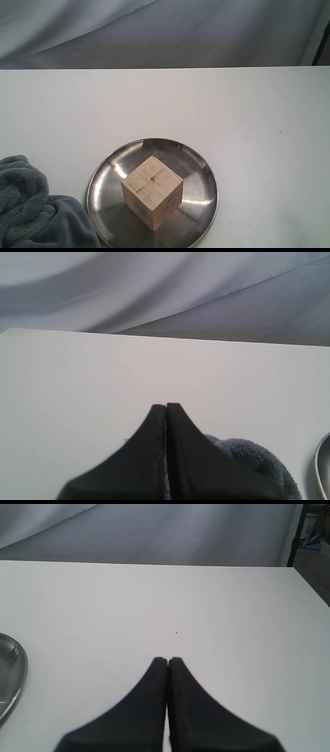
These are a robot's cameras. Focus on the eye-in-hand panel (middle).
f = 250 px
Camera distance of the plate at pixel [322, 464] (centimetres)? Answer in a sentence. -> In camera coordinates, the plate at pixel [322, 464] has a depth of 32 centimetres.
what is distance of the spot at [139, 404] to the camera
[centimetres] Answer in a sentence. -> Along the camera's viewing axis, the spot at [139, 404] is 43 centimetres out.
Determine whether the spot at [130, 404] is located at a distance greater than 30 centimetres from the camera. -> Yes.
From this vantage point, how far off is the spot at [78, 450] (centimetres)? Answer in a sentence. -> In camera coordinates, the spot at [78, 450] has a depth of 34 centimetres.
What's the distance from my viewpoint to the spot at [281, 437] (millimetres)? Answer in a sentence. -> Relative to the camera, the spot at [281, 437] sits at a depth of 371 millimetres.
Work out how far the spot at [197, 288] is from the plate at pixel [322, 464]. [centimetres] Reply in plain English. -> Straight-line distance, the spot at [197, 288] to the plate at pixel [322, 464]: 94 centimetres.
